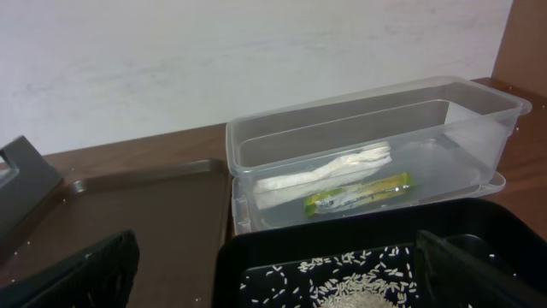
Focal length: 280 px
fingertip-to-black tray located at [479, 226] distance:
27.2 centimetres.
